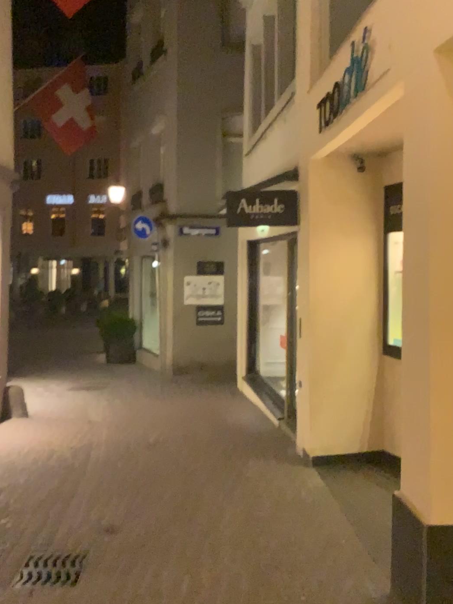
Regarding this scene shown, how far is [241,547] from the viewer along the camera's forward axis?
4.46 m

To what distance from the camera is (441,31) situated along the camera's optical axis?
117 inches

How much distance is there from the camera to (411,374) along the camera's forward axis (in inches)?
135

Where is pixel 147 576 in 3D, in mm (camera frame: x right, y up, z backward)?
(-445, -1539, -4032)

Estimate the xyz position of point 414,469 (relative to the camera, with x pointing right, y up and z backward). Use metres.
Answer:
(0.92, -0.82, -3.49)

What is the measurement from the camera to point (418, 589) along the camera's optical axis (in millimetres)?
3493

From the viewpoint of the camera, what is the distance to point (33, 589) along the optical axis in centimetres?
391

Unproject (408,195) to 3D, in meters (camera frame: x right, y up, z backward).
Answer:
(0.87, 0.51, -3.31)

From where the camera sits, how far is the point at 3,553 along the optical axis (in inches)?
176

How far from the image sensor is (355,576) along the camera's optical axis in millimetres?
3960

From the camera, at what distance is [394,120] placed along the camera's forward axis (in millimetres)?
3991

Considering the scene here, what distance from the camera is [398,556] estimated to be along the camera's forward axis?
12.1 ft
